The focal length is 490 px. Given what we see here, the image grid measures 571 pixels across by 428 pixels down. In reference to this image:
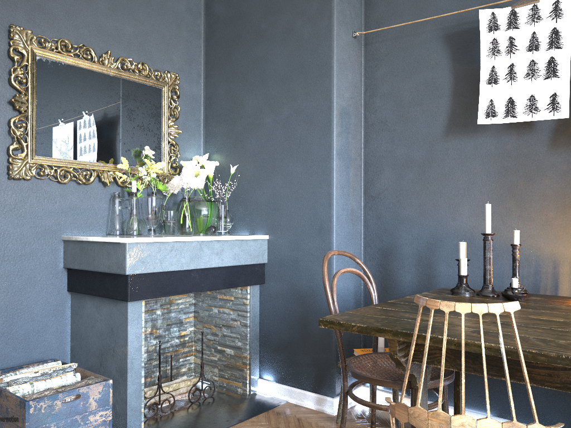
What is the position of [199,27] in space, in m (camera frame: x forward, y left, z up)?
(3.43, 0.59, 1.35)

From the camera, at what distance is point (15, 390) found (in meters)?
2.10

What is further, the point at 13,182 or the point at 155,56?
the point at 155,56

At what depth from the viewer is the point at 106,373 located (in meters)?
2.47

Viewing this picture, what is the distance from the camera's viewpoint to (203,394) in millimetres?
2908

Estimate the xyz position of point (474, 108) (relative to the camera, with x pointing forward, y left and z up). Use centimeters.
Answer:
(255, -98, 59)

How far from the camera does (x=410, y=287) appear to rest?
2772mm

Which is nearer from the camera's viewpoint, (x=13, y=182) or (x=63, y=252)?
(x=13, y=182)

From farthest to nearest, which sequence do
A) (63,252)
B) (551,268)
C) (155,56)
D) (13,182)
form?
(155,56), (63,252), (13,182), (551,268)

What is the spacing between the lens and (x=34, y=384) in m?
2.16

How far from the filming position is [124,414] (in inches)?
93.4

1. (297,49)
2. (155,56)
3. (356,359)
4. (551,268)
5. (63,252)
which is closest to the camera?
(356,359)

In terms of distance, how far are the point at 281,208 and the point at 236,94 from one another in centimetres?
85

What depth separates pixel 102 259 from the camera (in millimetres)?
2428

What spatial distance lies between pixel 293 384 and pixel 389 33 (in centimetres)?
213

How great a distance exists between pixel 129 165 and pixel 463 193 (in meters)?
1.92

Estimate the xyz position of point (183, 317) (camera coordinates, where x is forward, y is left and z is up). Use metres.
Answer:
(3.26, 0.67, -0.63)

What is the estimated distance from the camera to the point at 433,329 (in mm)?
1464

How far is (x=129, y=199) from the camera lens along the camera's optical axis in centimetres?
280

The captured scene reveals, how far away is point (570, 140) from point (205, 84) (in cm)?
227

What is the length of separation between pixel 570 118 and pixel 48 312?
276 centimetres

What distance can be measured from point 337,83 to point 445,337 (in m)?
1.89

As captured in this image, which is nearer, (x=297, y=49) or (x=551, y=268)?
(x=551, y=268)
